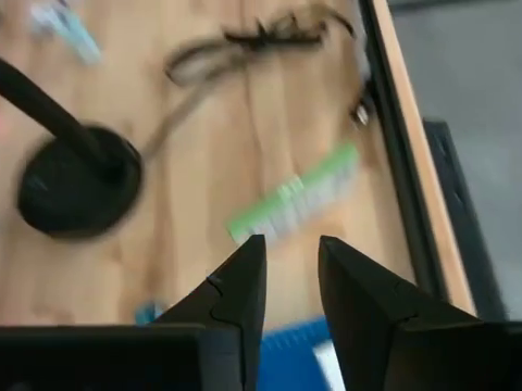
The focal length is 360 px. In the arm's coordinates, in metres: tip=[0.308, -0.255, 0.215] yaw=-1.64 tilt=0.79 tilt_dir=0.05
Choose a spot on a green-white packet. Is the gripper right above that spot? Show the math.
Green-white packet: at (293, 196)
Going straight down, the gripper lands at: (311, 317)
Offset right in the image ~ -0.008 m
Offset up in the image ~ 0.078 m
Image right, in the arm's axes = (cos(yaw), sin(yaw)) = (cos(-1.64), sin(-1.64)) = (-0.069, -0.998)
Image up, in the arm's axes = (-sin(yaw), cos(yaw)) = (0.998, -0.069)
Move = offset right * image right + offset up * image up = -0.008 * (-0.069, -0.998) + 0.078 * (0.998, -0.069) = (0.078, 0.003) m
Target = tip + move = (0.308, -0.255) + (0.078, 0.003) = (0.386, -0.252) m
Distance to move = sqrt(0.078**2 + 0.003**2) = 0.078 m
Lined up (within 0.02 m)? 0.078 >= 0.02, so no
